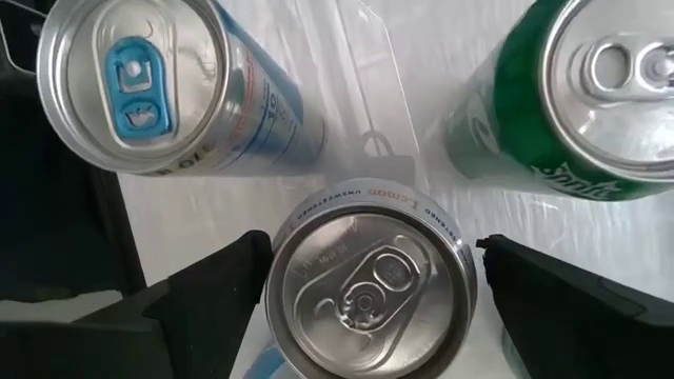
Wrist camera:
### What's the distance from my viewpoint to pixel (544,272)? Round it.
8 centimeters

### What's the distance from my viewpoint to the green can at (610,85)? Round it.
8 centimeters

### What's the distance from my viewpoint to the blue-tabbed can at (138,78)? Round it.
9 centimeters

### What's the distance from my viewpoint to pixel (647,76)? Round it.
8 centimeters

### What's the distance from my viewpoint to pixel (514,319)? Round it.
9 centimeters

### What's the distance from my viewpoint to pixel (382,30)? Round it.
21 centimeters

